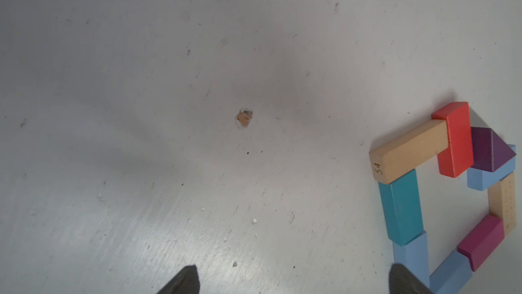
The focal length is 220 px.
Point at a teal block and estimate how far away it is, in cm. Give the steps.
Pixel: (400, 194)
Edge pixels: (383, 211), (420, 205)
Size in pixels = √((420 - 383)² + (211 - 205)²) = 37 px
Actual size ≈ 3.5 cm
Distance from the camera = focal length · actual size / size in pixels = 220 · 3.5 / 37 = 20.8 cm
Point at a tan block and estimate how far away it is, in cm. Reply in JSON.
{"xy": [400, 156], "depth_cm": 18.6}
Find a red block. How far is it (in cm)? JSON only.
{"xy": [454, 159], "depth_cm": 21.3}
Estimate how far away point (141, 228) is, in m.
0.130
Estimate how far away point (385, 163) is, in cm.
18.0
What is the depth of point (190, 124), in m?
0.132
